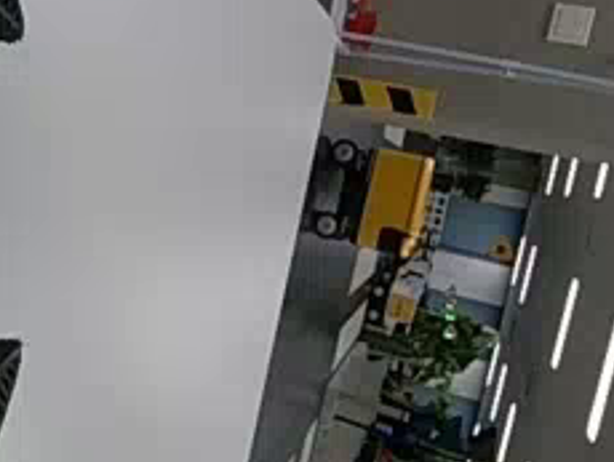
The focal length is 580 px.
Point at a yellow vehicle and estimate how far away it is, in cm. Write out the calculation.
Pixel: (377, 217)
Edges: (364, 246), (385, 150)
Size in the image = √((385 - 364)² + (246 - 150)²) = 98 px
Actual size ≈ 70.1 cm
Depth = focal length · actual size / size in the image = 580 · 70.1 / 98 = 414.9 cm
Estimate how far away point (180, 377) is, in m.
0.400
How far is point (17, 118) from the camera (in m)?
0.208
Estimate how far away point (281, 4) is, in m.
0.428
